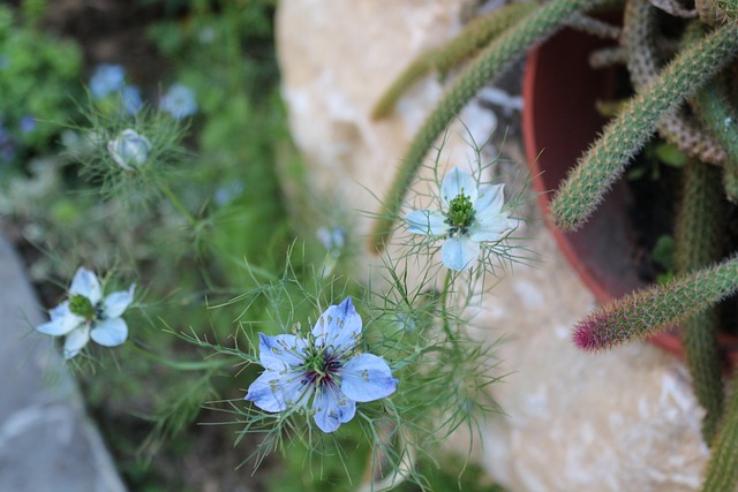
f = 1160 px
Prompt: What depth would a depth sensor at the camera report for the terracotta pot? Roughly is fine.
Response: About 48 cm

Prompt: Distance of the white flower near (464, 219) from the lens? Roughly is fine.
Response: About 36 cm

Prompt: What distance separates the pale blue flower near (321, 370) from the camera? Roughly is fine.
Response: About 35 cm

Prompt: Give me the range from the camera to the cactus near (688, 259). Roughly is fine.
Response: About 42 cm

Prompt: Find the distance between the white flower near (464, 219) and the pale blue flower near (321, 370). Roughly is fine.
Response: About 6 cm

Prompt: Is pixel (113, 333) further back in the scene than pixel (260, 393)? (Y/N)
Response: Y

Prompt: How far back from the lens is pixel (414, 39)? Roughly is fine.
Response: About 53 cm

